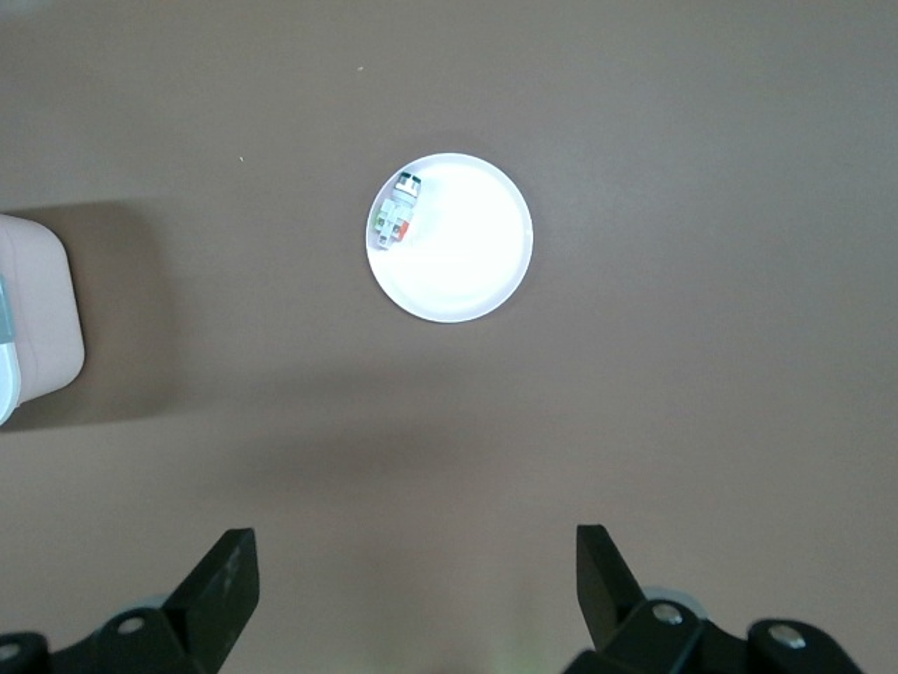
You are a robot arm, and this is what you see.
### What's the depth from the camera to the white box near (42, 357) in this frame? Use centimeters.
About 55.6cm.

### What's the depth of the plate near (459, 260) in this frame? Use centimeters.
About 61.5cm.

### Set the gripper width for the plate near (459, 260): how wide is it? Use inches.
About 7.2in.

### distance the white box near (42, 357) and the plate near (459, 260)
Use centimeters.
About 44.9cm.

